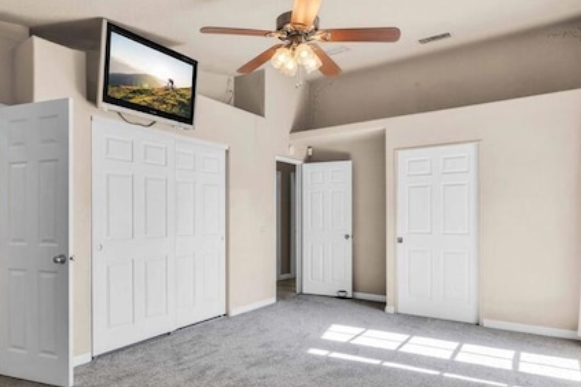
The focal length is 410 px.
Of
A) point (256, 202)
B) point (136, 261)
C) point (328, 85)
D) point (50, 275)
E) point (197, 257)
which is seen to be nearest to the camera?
point (50, 275)

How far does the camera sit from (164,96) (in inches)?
161

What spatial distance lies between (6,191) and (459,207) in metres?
4.74

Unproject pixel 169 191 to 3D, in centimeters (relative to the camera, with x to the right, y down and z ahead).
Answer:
(-133, -2, 440)

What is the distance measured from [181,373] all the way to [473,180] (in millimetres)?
3884

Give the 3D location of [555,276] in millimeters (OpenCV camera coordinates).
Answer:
(2791, 897, 4548)

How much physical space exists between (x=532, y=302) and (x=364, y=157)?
2.86 metres

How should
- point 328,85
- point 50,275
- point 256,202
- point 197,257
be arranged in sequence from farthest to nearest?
1. point 328,85
2. point 256,202
3. point 197,257
4. point 50,275

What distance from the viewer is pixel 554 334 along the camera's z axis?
450cm

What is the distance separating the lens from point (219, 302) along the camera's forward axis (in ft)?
16.4

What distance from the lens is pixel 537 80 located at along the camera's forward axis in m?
5.12

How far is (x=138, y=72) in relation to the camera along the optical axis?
382cm

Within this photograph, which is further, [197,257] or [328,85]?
[328,85]

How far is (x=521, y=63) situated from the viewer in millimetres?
5214

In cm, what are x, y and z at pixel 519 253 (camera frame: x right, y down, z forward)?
(252, 68, 473)

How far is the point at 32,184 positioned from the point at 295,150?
3994 mm

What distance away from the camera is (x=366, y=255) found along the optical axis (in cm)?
625

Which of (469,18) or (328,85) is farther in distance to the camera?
(328,85)

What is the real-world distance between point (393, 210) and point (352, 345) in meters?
2.05

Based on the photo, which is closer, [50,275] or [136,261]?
[50,275]

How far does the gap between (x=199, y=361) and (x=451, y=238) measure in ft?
10.9

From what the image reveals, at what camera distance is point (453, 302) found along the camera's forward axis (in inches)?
199

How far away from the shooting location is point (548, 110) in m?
4.62
